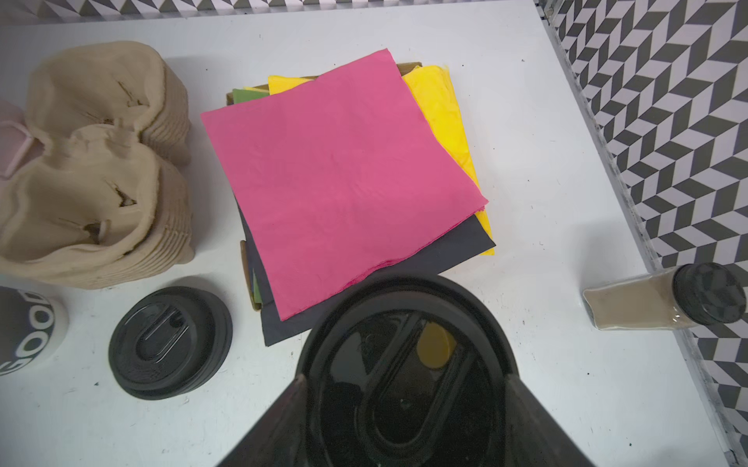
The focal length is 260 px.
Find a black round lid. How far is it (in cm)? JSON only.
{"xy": [170, 343], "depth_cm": 21.9}
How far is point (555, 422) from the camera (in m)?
0.06
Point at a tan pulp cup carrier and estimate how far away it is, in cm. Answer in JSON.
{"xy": [97, 216], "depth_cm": 22.8}
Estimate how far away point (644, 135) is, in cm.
36.3
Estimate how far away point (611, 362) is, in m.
0.27
